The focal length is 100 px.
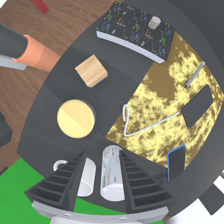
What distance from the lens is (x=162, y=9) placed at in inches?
7.29

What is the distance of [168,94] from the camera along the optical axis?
23.7 cm

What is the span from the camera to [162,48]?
18.3 centimetres

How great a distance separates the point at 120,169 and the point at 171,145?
192 millimetres

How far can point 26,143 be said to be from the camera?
9.81 inches

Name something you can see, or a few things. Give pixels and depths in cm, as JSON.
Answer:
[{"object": "book", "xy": [136, 31], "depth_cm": 17.4}, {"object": "block", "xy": [91, 71], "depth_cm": 17.9}, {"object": "cap", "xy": [154, 23], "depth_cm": 14.9}, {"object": "phone", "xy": [176, 162], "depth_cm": 27.1}, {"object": "mug", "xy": [85, 177], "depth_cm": 19.2}, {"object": "can", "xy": [76, 118], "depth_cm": 20.4}]

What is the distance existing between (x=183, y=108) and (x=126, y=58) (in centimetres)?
19.9

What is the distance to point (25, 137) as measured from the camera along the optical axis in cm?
24.5

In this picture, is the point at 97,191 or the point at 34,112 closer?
the point at 34,112

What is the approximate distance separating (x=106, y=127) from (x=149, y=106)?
114 mm

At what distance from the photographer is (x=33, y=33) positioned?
2.941 feet

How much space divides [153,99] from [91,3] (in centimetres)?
166.2

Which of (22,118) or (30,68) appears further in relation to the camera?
(22,118)

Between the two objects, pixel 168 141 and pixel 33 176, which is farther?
pixel 33 176

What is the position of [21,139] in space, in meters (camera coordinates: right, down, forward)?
(-0.305, 0.092, 0.246)

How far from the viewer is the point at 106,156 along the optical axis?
0.212m

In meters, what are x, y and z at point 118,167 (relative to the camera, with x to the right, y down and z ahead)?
(0.011, 0.100, 0.168)

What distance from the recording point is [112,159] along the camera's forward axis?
191 mm
